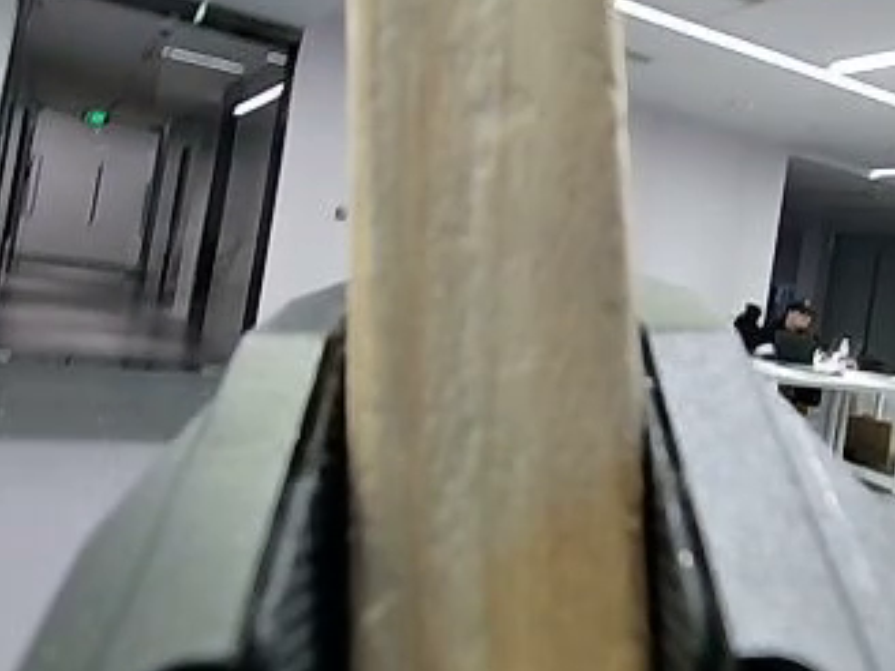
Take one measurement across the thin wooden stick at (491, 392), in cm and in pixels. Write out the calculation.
Actual size: about 2.4 cm
Edge pixels: (347, 395), (639, 390)
Apparent size = sqrt((639 - 347)^2 + (395 - 390)^2) = 292 px
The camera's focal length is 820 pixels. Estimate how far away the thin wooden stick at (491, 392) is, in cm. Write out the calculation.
Depth = focal length * actual size / apparent size = 820 * 2.4 / 292 = 6.7 cm
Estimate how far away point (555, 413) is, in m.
0.065
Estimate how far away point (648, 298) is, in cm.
8.0
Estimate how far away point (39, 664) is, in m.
0.052
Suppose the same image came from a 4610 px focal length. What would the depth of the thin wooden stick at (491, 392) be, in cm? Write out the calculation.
Depth = focal length * actual size / apparent size = 4610 * 2.4 / 292 = 37.9 cm
